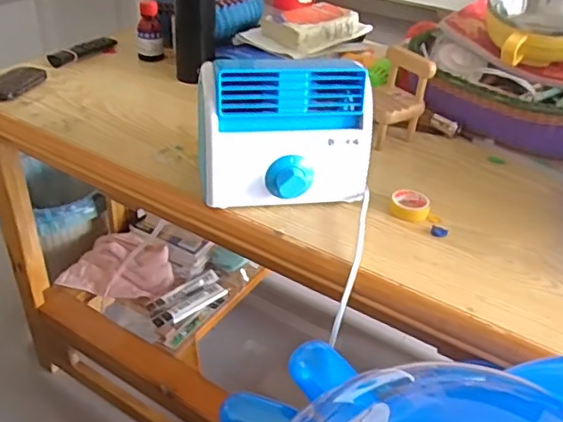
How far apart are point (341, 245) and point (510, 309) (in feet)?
0.568

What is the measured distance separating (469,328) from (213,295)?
26.87 inches

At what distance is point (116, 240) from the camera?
1189mm

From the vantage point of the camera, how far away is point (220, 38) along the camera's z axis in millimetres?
1048

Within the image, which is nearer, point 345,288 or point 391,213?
point 345,288

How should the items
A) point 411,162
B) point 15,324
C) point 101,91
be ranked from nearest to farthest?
point 411,162 → point 101,91 → point 15,324

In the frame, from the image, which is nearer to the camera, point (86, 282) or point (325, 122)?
point (325, 122)

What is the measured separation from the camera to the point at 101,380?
1095 millimetres

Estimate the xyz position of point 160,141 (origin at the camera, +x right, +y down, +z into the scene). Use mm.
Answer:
(-165, -95, 762)

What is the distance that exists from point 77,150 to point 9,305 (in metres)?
0.822

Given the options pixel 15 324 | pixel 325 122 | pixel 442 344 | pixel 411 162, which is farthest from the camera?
pixel 15 324

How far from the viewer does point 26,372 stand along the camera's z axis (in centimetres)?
132.8

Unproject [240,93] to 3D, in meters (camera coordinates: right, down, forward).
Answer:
(-0.044, -0.123, 0.594)

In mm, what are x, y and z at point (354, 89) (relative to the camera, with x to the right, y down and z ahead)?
(78, -132, 622)

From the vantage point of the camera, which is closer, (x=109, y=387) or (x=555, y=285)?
(x=555, y=285)

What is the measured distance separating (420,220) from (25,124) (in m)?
0.561

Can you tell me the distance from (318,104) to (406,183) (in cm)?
18.7

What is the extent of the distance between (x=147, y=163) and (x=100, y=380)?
57.5 centimetres

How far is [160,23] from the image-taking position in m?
1.012

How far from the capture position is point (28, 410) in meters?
1.305

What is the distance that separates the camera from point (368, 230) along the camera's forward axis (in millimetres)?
616

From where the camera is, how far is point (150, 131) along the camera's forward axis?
78.3 centimetres

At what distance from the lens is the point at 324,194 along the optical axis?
2.168ft
